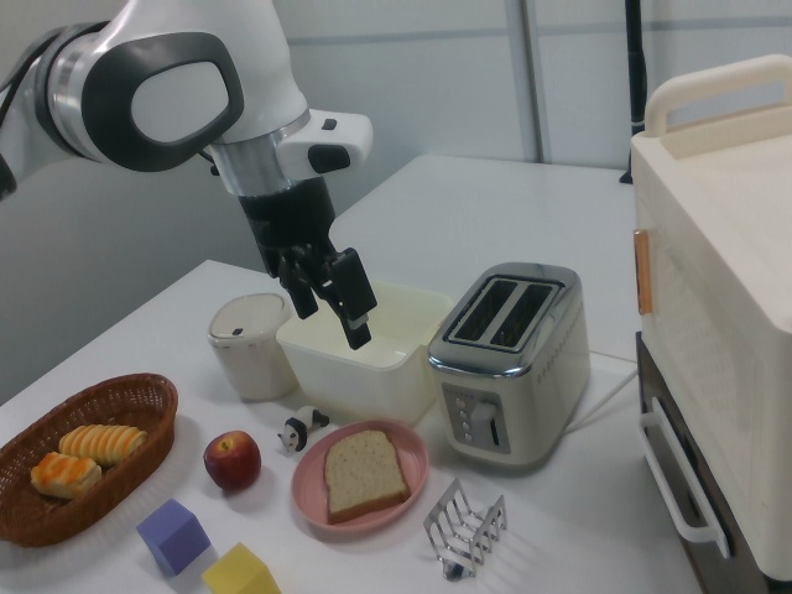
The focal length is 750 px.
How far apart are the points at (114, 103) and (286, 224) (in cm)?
17.6
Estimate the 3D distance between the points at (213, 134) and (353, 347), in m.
0.236
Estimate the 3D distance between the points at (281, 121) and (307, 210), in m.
0.080
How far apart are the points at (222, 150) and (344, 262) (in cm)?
13.4
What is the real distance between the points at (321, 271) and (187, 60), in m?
0.216
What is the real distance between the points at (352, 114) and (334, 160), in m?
0.059
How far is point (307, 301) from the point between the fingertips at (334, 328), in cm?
4.6
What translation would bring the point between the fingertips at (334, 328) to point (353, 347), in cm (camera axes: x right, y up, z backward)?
2.1, -1.5, 4.3
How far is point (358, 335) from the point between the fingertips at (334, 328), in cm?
6.0
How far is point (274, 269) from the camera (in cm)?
74.1
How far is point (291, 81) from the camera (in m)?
0.595
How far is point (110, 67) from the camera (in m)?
0.494
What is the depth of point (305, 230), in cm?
63.4
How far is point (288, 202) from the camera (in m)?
0.618
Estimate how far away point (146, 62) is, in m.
0.498
